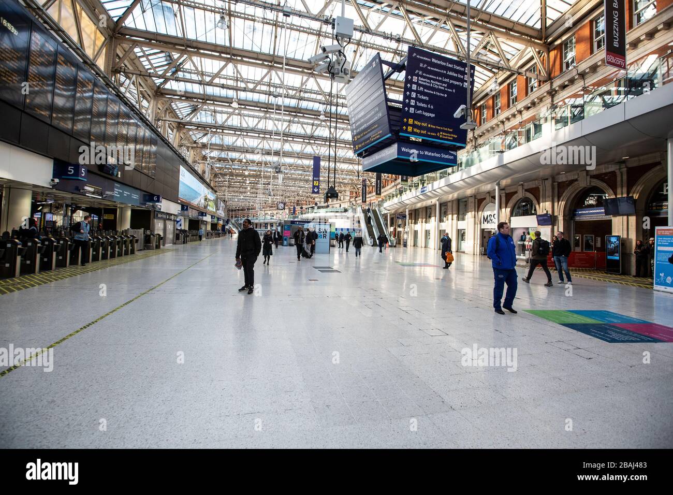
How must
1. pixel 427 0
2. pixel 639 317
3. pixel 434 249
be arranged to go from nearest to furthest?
pixel 639 317 → pixel 427 0 → pixel 434 249

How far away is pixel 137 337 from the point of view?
3.96 metres

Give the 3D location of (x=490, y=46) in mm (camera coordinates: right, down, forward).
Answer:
(10735, -13983, 22062)

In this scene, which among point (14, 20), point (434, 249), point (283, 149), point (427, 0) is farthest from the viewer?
point (283, 149)

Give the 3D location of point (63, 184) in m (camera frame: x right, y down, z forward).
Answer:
(-9.49, -2.21, 11.02)

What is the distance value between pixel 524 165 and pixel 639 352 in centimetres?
1405

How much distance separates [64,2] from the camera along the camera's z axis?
40.5 ft

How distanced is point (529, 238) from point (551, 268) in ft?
12.9

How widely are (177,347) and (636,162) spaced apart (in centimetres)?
1803

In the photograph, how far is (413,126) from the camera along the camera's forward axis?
10.3m

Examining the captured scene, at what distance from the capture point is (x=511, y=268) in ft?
19.5

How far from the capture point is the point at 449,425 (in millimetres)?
2223

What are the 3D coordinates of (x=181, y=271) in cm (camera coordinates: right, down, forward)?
(-527, 80, 1076)

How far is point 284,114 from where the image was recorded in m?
27.6

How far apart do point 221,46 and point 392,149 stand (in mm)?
14144

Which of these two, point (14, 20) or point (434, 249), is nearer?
point (14, 20)

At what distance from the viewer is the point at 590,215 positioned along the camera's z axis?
52.0 ft

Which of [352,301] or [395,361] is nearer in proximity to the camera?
[395,361]

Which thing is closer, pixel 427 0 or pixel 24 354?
pixel 24 354

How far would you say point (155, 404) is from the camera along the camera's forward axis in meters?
2.39

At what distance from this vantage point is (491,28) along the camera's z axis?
17.5m

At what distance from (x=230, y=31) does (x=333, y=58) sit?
428 inches

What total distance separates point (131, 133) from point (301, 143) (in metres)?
19.5
